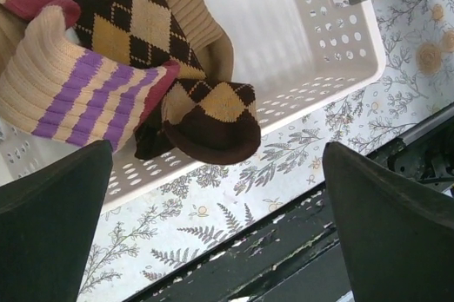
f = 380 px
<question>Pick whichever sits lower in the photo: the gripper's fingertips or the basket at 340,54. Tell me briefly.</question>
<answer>The gripper's fingertips are lower in the photo.</answer>
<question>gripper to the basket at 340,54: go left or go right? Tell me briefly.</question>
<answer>To reach the basket at 340,54, the hand has to go right.</answer>
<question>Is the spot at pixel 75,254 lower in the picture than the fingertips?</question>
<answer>Yes.</answer>
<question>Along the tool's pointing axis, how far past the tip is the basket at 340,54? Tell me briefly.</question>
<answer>The gripper's remaining advance to be level with the basket at 340,54 is 17.1cm.</answer>
